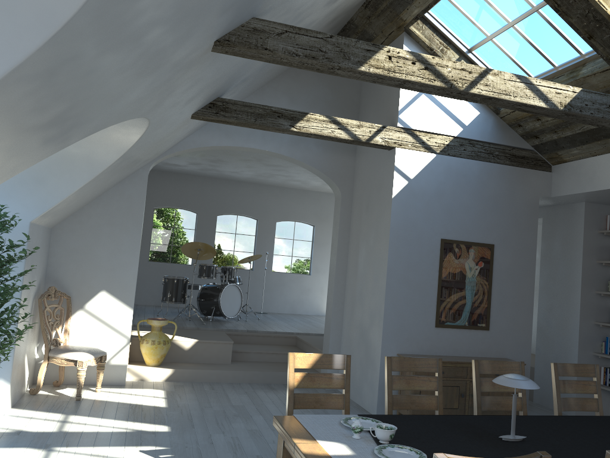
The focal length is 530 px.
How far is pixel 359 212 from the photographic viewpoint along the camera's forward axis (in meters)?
7.06

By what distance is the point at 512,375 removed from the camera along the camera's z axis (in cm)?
296

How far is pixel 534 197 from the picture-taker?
669 centimetres

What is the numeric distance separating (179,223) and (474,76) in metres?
8.73

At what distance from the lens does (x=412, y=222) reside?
6.19m

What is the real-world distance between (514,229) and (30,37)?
19.3 ft

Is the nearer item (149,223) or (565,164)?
(565,164)

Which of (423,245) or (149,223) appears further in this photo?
(149,223)

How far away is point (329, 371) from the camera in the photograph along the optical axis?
7.14 meters

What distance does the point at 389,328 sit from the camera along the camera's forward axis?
19.8ft

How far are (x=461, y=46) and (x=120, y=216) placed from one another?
15.1 feet

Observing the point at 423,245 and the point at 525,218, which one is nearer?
the point at 423,245

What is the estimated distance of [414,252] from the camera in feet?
20.3

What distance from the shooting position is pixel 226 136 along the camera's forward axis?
6893 millimetres

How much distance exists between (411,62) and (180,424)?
12.8 ft

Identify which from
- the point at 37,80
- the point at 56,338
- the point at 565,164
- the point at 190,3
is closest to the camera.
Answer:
the point at 37,80

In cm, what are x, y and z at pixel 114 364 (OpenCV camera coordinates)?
(-230, 164, 638)

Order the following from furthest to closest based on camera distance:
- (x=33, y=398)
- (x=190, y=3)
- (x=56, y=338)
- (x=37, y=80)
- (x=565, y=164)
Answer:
1. (x=565, y=164)
2. (x=56, y=338)
3. (x=33, y=398)
4. (x=190, y=3)
5. (x=37, y=80)

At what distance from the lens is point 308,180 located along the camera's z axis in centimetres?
1127

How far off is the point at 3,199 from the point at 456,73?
4280 millimetres

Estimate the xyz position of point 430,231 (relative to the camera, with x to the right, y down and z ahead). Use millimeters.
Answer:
(1484, 32, 6252)

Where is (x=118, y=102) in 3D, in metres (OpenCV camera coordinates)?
(-1.22, -0.83, 3.46)

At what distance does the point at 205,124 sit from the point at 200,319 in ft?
13.4
